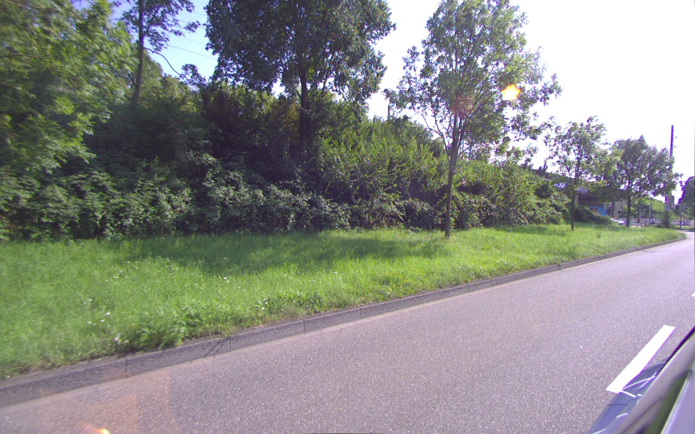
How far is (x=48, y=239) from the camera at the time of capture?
817cm

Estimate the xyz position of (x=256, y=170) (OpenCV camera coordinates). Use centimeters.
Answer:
(-363, -173, 1513)

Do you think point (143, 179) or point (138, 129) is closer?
point (143, 179)

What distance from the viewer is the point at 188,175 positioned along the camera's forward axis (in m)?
13.5

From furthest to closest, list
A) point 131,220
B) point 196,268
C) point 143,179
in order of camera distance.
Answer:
point 143,179 > point 131,220 > point 196,268

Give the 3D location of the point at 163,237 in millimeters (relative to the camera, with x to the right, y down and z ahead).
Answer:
(-4875, 652, 9771)

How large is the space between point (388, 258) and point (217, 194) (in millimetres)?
5825

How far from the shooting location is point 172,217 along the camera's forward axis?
33.9ft

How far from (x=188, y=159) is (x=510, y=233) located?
571 inches

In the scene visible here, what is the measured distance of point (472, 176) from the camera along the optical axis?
19.7 metres

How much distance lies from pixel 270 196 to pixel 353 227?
12.3 feet

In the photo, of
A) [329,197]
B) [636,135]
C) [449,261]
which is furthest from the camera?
[636,135]

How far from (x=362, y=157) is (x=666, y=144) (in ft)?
102

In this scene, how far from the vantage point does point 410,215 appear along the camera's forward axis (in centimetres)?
1727

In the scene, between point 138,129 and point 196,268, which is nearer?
point 196,268

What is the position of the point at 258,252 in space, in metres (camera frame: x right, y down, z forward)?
(-2.01, 0.92, 8.59)

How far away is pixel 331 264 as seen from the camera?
26.4 ft

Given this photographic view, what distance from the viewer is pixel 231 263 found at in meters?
7.63

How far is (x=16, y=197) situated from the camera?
27.9 ft

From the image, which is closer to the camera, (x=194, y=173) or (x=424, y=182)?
(x=194, y=173)

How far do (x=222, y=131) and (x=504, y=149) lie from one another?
1160 centimetres

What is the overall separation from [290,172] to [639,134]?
35.1 meters

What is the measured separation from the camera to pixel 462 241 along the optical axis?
14.0 metres
